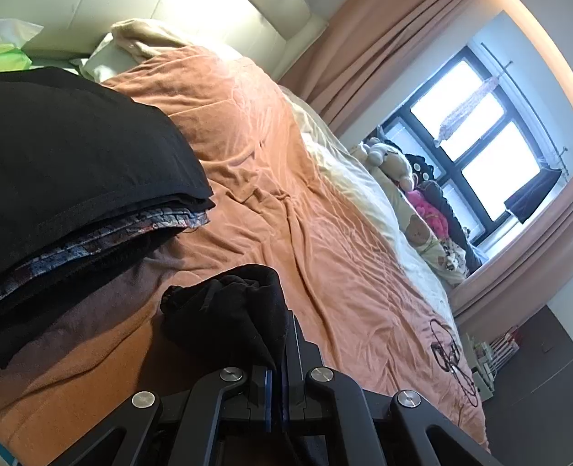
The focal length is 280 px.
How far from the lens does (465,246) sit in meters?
1.77

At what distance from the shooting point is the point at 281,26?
1132mm

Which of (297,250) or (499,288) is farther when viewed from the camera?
(499,288)

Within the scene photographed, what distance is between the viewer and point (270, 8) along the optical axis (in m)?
0.93

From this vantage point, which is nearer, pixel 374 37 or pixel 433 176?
pixel 374 37

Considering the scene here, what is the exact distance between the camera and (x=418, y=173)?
2.09 meters

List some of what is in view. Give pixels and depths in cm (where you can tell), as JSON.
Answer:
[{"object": "pants", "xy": [234, 307], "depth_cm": 10.5}, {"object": "window", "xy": [481, 128]}, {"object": "orange cover", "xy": [316, 220]}]

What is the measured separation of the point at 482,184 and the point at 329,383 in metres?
2.88

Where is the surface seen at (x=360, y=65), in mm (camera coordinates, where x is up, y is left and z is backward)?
(930, -420, -1337)

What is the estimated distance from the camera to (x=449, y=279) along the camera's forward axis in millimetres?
1679

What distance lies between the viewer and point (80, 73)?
0.42 m

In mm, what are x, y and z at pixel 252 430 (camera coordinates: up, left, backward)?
(-55, 9, -64)

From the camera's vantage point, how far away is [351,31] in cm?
129.5

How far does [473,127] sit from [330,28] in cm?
164.2

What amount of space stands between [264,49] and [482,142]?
211.4 centimetres

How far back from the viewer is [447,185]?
232.5 cm

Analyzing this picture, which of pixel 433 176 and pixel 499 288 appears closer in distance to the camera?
pixel 499 288

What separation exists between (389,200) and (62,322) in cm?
172.1
